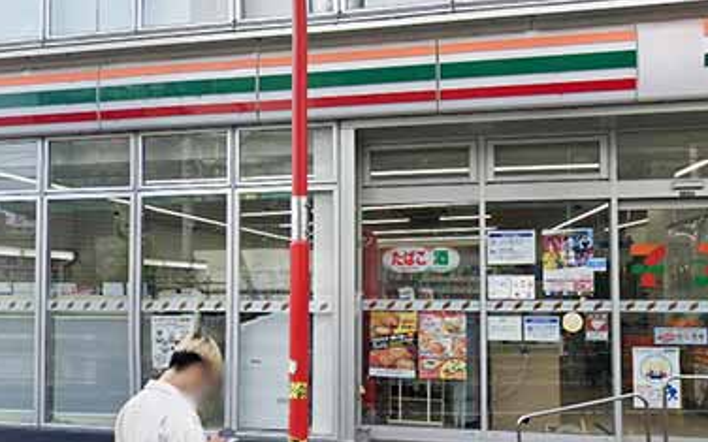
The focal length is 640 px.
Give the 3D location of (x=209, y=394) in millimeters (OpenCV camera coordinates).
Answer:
(-697, 837, 3005)

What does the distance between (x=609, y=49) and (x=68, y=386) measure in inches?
261

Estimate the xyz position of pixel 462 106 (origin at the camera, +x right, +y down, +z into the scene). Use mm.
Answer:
(1054, -1112, 6503)

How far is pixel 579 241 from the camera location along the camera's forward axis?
7.11 m

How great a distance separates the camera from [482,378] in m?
6.98

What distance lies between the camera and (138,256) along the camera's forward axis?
6.99m

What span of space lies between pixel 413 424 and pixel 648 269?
3.04 m

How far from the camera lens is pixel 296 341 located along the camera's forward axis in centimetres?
318

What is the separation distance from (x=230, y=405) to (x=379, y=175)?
3.06 m

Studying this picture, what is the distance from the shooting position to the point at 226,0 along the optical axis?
7065mm

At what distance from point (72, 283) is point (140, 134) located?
1.87m

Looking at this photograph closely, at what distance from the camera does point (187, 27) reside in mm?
7009

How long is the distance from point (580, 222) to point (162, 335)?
473 cm

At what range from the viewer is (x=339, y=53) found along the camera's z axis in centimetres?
669

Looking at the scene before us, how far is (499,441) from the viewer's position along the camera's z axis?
6.84 meters

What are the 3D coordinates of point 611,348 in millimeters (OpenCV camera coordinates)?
(2725, 1373, 6869)

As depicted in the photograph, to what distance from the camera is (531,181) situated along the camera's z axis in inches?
283

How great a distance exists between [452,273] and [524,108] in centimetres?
195
